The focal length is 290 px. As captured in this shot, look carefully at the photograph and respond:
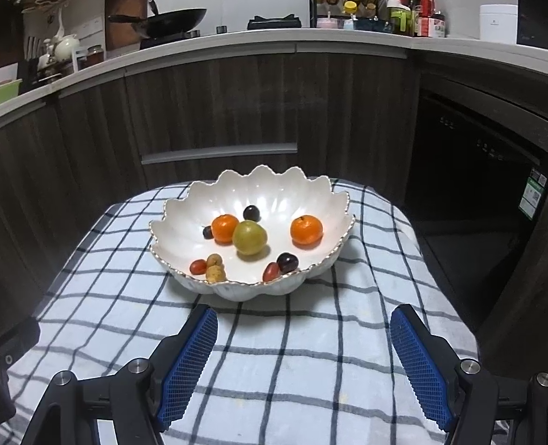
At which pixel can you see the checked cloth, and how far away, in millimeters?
(300, 374), 254 millimeters

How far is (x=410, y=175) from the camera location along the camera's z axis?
3.047 ft

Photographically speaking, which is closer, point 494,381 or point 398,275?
point 494,381

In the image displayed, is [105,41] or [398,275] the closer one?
[398,275]

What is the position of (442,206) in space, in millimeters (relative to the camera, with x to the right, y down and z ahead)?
(475, -47, 717)

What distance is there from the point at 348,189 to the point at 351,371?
1.206 feet

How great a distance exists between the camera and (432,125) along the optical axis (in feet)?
2.35

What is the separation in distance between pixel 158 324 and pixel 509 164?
24.81 inches

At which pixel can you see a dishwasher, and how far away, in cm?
(482,168), 50.0 cm

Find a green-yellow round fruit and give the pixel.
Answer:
(249,237)

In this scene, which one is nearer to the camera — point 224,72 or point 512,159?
point 512,159

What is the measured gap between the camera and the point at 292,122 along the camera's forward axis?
2.963 ft

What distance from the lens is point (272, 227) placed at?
0.46m

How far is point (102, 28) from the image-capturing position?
110.1 cm

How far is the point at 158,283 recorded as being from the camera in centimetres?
37.6

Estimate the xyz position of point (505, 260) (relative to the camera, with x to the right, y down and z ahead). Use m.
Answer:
(0.459, 0.075, 0.437)

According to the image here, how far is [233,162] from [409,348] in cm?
95.2

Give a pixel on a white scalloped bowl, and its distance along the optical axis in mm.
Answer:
[187, 229], 441 mm

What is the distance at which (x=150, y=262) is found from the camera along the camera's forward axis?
1.353ft

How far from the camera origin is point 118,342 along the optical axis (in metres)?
0.29

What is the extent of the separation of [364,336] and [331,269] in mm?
111
